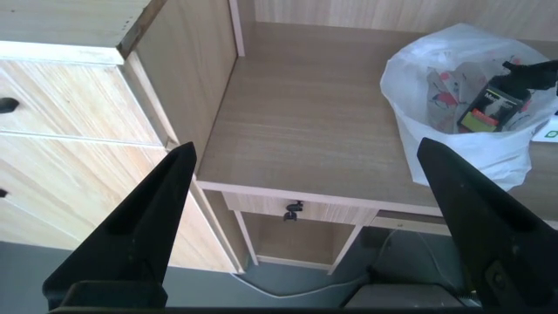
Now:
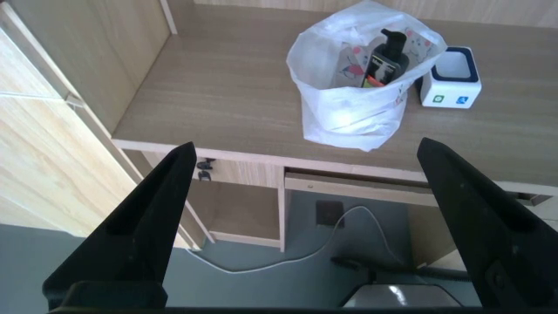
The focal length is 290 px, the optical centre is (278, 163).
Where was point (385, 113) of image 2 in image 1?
[518, 159]
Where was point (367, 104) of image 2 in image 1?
[500, 150]
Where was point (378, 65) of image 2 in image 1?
[492, 100]
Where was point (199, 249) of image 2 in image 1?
[243, 272]
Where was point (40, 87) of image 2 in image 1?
[142, 135]
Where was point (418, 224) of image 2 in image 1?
hidden
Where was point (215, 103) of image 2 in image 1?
[303, 138]
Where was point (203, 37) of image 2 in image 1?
[273, 59]
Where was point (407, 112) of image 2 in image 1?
hidden
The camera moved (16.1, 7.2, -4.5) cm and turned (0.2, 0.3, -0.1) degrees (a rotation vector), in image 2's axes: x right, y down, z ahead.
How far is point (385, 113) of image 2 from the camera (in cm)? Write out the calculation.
In image 1: (518, 159)
Lens distortion: small
With the camera's turn undone = (518, 159) rotated by (-0.2, -0.3, 0.1) degrees = (515, 160)
Parallax in x = 515 − 385 = 130 px
Pixels from centre = 515 − 278 = 237 px
Depth = (focal length × move right − pixels from centre × move ahead) ÷ parallax = (290 × 16.1 − 237 × (-4.5)) ÷ 130 = (4669 − (-1066.5)) ÷ 130 = 5735.5 ÷ 130 = 44.1 cm
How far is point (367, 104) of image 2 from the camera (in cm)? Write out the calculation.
In image 1: (500, 150)
Lens distortion: small
With the camera's turn undone = (500, 150) rotated by (-0.2, -0.3, 0.1) degrees = (498, 151)
Parallax in x = 498 − 367 = 131 px
Pixels from centre = 498 − 278 = 220 px
Depth = (focal length × move right − pixels from centre × move ahead) ÷ parallax = (290 × 16.1 − 220 × (-4.5)) ÷ 131 = (4669 − (-990)) ÷ 131 = 5659 ÷ 131 = 43.2 cm
